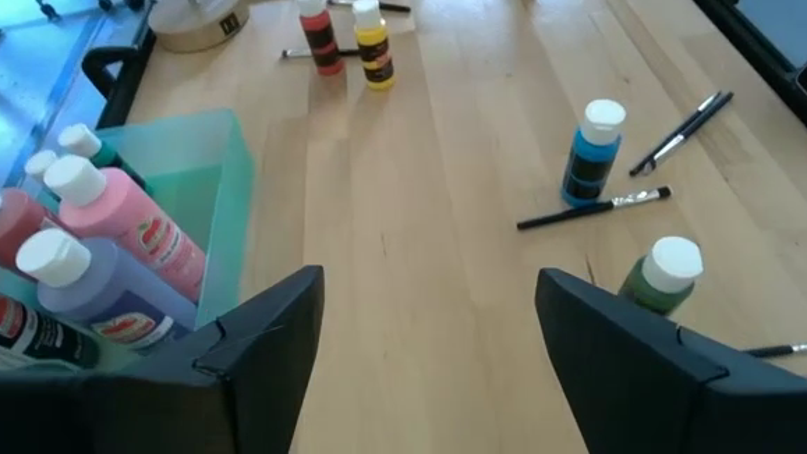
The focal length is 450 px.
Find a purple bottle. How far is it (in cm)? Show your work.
Location: (99, 288)
Edge pixels: (88, 327), (123, 251)
Span in pixels = √((123 - 88)² + (327 - 251)²) = 84 px
Physical span ≈ 4.9 cm
Depth = focal length × physical span / span in pixels = 450 × 4.9 / 84 = 26.2 cm
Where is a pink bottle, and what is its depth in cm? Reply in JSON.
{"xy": [106, 209], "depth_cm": 29.2}
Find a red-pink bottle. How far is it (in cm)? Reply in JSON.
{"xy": [0, 217], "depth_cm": 30.0}
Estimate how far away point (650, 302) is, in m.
0.275
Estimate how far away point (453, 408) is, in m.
0.319
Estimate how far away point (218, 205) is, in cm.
37.5
